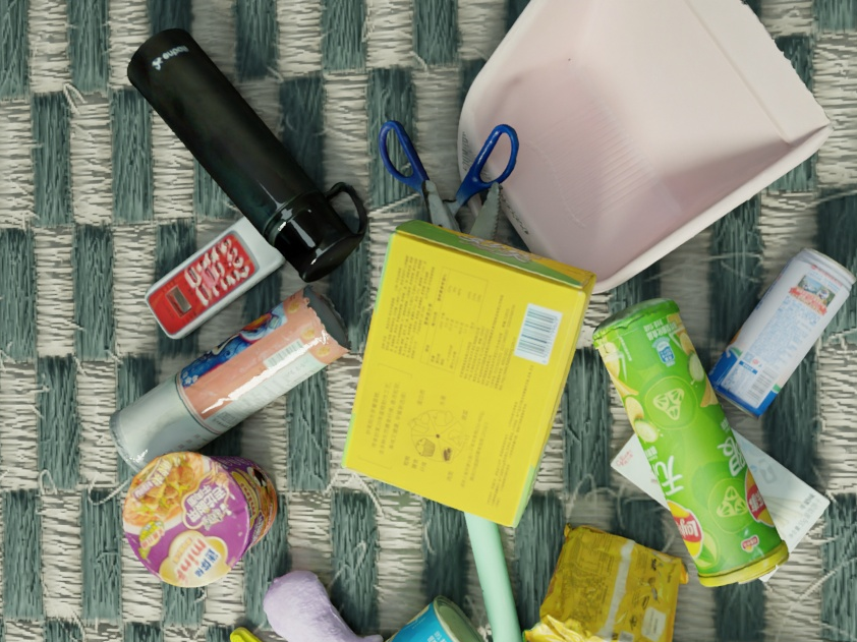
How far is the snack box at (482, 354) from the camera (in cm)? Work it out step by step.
Opposite edges: (497, 243), (424, 497)
Actual size across the line of sight ≈ 21.2 cm
Size in the image = √((497 − 424)² + (497 − 243)²) = 264 px
Focal length ≈ 930 px
Distance from the camera = focal length × actual size / size in the image = 930 × 21.2 / 264 = 74.7 cm
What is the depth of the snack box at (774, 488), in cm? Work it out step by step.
Opposite edges: (625, 442), (822, 514)
Actual size across the line of sight ≈ 17.1 cm
Size in the image = √((822 − 625)² + (514 − 442)²) = 210 px
Distance from the camera = focal length × actual size / size in the image = 930 × 17.1 / 210 = 75.7 cm
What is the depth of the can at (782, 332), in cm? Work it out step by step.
Opposite edges: (834, 260), (732, 403)
Actual size across the line of sight ≈ 13.9 cm
Size in the image = √((834 − 732)² + (403 − 260)²) = 176 px
Distance from the camera = focal length × actual size / size in the image = 930 × 13.9 / 176 = 73.4 cm
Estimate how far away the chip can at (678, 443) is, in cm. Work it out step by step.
Opposite edges: (627, 307), (753, 580)
Actual size across the line of sight ≈ 23.1 cm
Size in the image = √((753 − 627)² + (580 − 307)²) = 301 px
Distance from the camera = focal length × actual size / size in the image = 930 × 23.1 / 301 = 71.4 cm
